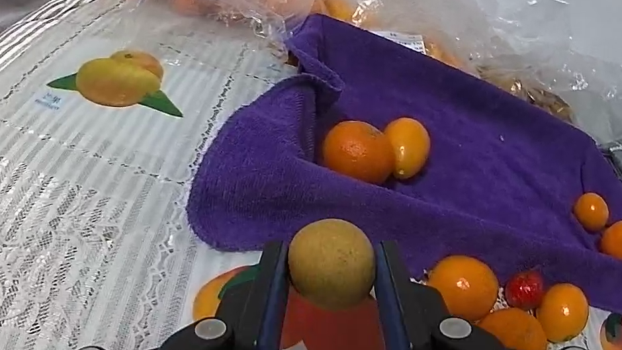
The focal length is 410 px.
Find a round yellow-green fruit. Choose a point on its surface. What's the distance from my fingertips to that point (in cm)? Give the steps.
Where the fingertips would meet: at (329, 254), depth ≈ 13.1 cm
Round yellow-green fruit: at (331, 261), depth ≈ 10.6 cm
Forward = object depth − fingertip depth = 10.6 − 13.1 = -2.5 cm
Right of the fingertips ≈ 0.1 cm
Down from the fingertips ≈ -0.4 cm
Distance = √(forward² + right² + down²) = √((-2.5)² + 0.1² + (-0.4)²) = 2.5 cm
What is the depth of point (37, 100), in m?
0.187
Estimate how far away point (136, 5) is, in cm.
30.5
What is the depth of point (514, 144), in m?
0.368
